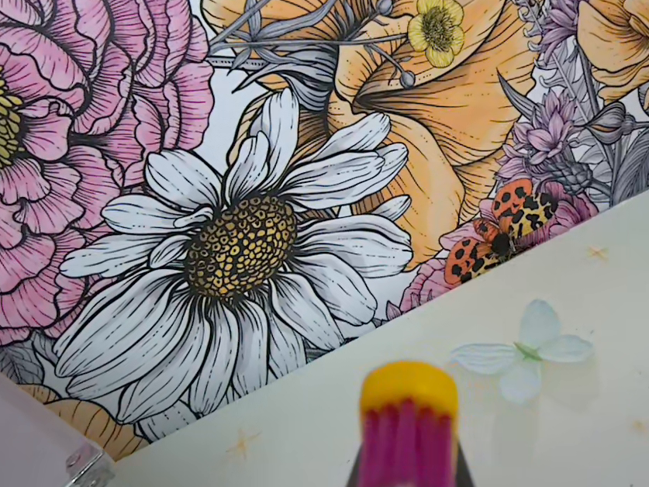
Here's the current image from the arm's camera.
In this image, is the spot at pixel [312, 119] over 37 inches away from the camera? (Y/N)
N
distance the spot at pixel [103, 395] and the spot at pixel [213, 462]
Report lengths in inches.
4.4
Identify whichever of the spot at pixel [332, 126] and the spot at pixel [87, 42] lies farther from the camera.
spot at pixel [332, 126]
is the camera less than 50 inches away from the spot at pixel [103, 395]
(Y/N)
Y
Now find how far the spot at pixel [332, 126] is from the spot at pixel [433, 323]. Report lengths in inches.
8.1
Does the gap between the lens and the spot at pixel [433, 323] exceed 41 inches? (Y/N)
N
